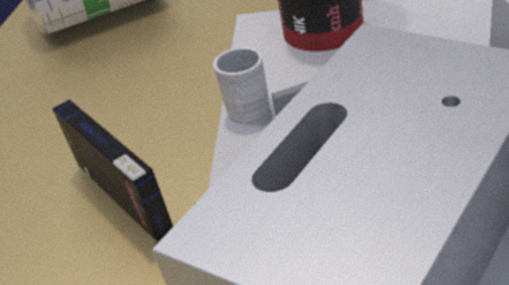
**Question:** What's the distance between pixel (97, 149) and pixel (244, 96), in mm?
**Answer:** 105

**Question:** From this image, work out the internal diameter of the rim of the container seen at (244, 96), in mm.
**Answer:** 28

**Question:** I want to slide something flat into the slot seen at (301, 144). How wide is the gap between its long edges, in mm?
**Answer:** 20

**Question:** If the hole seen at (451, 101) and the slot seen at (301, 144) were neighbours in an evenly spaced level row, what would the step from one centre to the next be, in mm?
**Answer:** 74

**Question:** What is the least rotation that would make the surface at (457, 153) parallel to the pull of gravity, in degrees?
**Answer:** 90

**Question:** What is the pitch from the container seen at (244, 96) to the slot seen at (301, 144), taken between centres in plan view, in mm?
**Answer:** 141

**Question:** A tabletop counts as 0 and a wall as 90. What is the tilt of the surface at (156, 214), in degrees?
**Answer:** 90

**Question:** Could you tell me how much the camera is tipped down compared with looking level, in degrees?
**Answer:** 38

